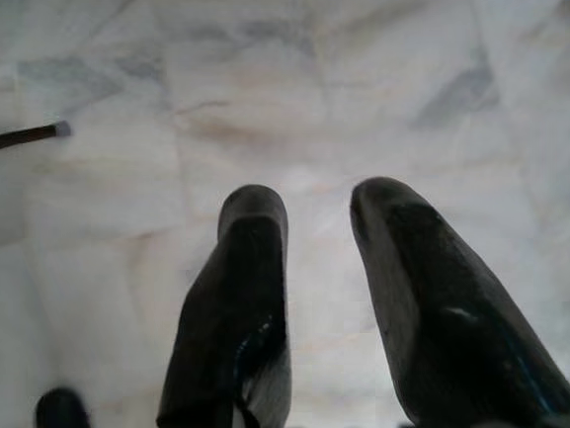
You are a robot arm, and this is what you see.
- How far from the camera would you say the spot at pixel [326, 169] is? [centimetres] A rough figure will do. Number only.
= 69
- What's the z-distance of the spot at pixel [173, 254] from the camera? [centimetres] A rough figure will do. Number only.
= 65
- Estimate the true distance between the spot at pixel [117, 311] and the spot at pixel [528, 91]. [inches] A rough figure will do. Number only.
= 34
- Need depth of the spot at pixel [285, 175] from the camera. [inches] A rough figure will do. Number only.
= 27
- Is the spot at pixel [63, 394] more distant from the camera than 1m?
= No
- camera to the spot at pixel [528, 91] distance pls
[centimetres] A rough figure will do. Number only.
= 79
